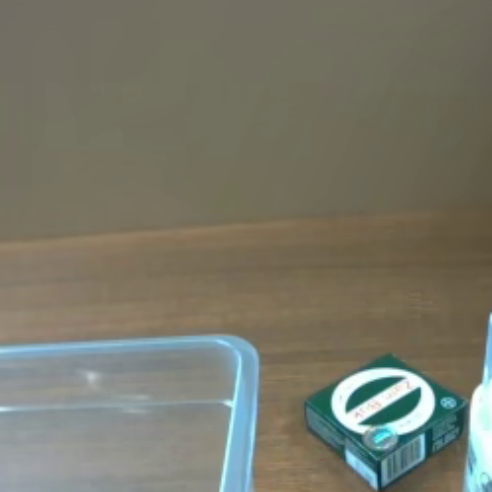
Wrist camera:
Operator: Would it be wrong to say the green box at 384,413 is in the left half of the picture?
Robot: Yes.
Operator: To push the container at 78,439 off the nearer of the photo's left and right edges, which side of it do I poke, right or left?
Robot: Right.
